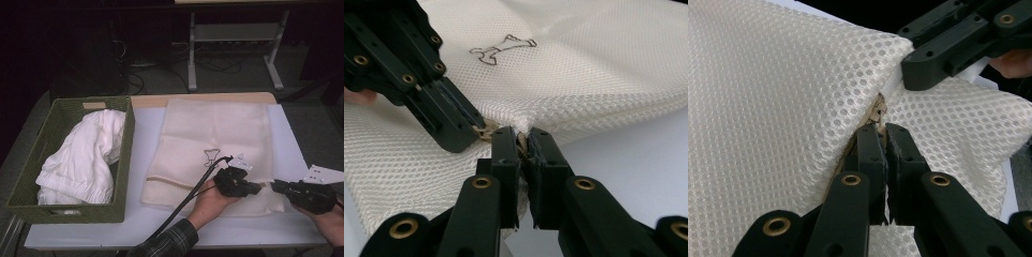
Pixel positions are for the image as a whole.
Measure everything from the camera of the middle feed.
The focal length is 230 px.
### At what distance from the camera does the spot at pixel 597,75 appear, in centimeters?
~22.4 centimeters

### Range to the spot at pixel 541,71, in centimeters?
~23.0 centimeters

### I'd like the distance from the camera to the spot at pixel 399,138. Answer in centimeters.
~13.3 centimeters

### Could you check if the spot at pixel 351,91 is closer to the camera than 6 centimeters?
no

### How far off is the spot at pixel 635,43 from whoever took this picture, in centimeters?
~26.3 centimeters

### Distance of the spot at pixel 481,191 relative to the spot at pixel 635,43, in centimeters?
~26.6 centimeters

